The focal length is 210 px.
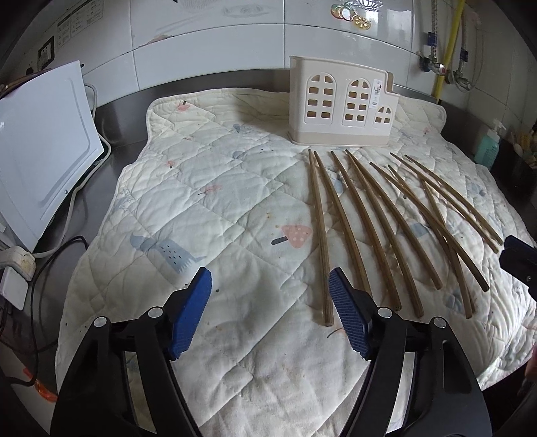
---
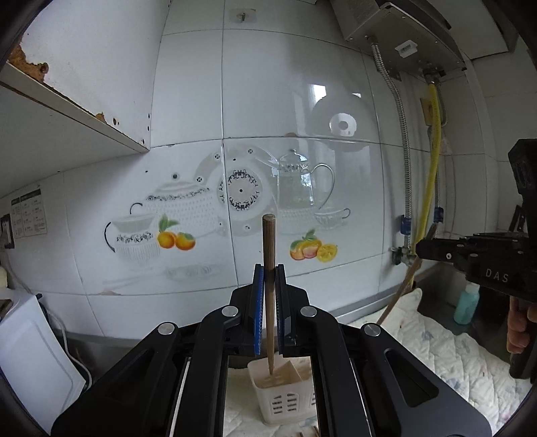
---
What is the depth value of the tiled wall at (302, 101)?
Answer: 338 millimeters
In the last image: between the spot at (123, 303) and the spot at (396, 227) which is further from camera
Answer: the spot at (396, 227)
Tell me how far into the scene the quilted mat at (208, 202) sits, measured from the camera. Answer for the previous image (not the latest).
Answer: 219 millimeters
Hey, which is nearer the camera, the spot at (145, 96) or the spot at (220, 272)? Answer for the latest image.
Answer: the spot at (145, 96)
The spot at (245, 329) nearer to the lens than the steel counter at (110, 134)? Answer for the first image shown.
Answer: yes
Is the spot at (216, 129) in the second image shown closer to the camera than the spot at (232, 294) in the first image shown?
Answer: no
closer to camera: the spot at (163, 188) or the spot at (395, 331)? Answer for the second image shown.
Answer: the spot at (163, 188)
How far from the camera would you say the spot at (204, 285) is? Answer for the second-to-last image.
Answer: 102 millimeters
